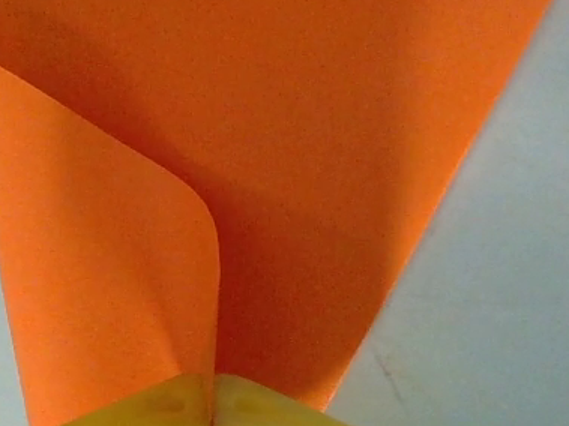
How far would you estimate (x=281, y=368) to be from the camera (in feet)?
0.32

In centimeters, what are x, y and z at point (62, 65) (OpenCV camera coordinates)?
(-4.3, -2.9, 10.8)

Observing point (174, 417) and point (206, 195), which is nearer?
point (174, 417)

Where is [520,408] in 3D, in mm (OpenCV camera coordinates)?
(33, 28, 90)

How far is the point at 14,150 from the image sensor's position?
0.11 meters

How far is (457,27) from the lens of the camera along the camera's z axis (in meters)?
0.09

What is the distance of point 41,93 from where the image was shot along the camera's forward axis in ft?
0.36

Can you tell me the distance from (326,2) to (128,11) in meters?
0.04

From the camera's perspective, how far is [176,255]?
0.10 meters

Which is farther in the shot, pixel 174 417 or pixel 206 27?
pixel 206 27

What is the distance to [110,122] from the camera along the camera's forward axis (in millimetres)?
105

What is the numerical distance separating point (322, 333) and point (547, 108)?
1.86 inches

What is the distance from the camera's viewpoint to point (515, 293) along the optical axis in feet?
0.30

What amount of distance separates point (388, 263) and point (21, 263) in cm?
6.8

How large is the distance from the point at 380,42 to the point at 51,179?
6.4cm

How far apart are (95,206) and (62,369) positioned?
0.102 feet

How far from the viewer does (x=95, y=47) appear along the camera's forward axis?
0.11m

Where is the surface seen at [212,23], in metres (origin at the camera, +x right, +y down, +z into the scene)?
(-0.013, -0.033, 0.101)

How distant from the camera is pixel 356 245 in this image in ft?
0.31

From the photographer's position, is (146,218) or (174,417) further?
(146,218)

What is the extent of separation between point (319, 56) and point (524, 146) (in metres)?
0.03
